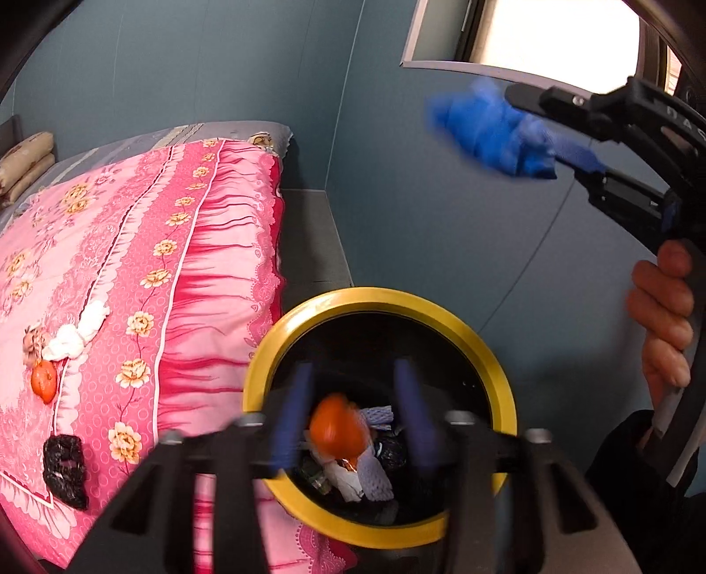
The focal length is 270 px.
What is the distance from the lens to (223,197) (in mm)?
514

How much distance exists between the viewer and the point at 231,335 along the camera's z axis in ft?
1.021

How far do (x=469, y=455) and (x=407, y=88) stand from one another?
0.842 meters

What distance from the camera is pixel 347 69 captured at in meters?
1.119

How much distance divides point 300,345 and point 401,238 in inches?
20.25

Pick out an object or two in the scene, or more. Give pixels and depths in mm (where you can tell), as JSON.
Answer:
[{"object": "black wrapper", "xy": [63, 468]}, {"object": "pink floral bedspread", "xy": [146, 274], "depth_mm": 348}, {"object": "window", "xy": [551, 35]}, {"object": "yellow-rimmed bin", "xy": [487, 356], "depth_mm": 281}, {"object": "orange peel", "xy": [337, 426]}]

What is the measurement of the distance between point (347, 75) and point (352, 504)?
5.767 feet

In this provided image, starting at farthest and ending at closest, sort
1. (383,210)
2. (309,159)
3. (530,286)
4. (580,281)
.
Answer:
1. (309,159)
2. (383,210)
3. (530,286)
4. (580,281)

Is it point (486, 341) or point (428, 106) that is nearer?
point (486, 341)

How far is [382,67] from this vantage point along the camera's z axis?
725 millimetres

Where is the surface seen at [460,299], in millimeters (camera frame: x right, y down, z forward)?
(201, -1, 484)

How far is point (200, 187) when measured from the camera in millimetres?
556

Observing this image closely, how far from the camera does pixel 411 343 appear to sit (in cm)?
33.8

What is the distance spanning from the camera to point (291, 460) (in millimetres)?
66

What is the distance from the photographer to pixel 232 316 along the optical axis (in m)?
0.330

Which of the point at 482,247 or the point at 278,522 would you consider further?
the point at 482,247

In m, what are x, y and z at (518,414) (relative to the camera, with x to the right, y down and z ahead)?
(0.253, 0.176, 0.333)

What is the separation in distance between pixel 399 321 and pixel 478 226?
239 mm
